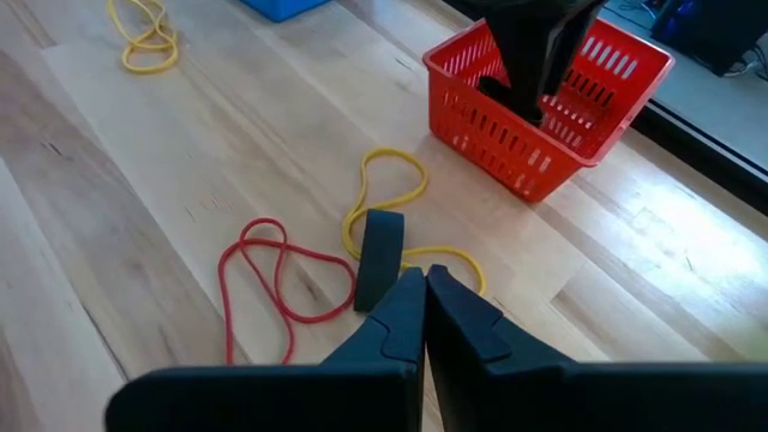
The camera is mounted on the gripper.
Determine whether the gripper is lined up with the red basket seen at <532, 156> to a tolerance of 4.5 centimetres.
no

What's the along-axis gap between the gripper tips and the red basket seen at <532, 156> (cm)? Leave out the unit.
11.9

